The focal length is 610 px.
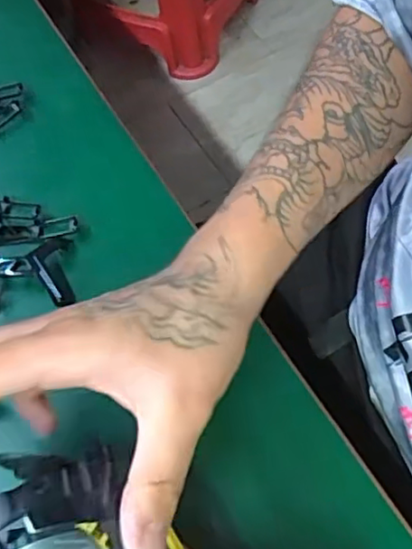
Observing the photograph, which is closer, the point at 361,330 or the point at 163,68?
the point at 361,330

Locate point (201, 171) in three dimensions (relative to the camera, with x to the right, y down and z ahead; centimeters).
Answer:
(-0.8, -22.8, 129.8)

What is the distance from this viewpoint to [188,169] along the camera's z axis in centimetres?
129.4

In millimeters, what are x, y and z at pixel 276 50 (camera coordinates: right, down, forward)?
(178, -569, 1458)

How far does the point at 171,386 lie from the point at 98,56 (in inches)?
49.30

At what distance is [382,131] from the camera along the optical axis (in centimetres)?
37.0

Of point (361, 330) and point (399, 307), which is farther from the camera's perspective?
point (361, 330)

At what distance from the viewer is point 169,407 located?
0.279m

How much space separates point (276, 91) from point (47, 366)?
1253mm

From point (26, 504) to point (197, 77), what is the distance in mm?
1300

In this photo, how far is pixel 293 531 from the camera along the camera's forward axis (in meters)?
0.348

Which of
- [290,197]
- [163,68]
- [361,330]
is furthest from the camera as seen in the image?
[163,68]

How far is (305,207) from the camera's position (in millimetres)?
339

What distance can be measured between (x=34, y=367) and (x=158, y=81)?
124.9 cm

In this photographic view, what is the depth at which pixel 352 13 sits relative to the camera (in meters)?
0.370

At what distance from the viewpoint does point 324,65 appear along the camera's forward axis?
1.224ft

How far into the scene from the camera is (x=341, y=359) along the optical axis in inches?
19.33

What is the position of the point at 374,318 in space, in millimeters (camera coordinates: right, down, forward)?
(116, 28, 413)

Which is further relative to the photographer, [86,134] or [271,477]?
[86,134]

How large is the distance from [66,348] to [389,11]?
0.264m

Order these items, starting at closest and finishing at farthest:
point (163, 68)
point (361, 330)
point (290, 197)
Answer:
point (290, 197) → point (361, 330) → point (163, 68)

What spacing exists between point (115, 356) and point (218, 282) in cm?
6.3

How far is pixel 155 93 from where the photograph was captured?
139.5 cm
